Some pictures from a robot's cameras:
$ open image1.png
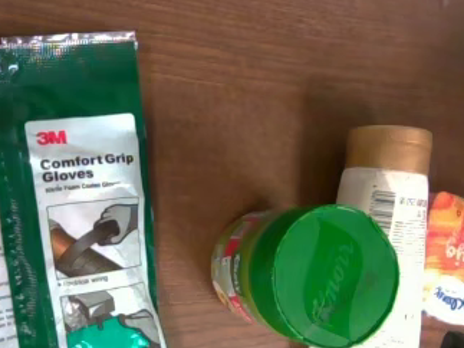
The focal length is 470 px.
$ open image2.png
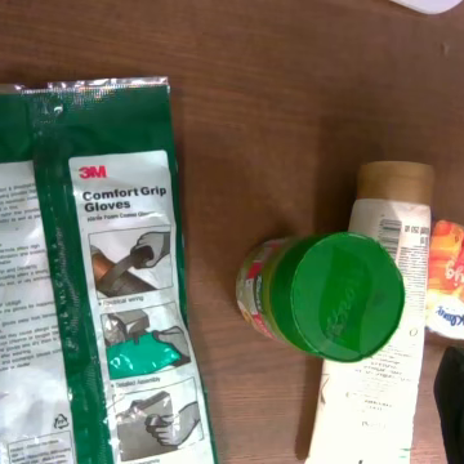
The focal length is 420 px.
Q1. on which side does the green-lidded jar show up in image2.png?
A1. right

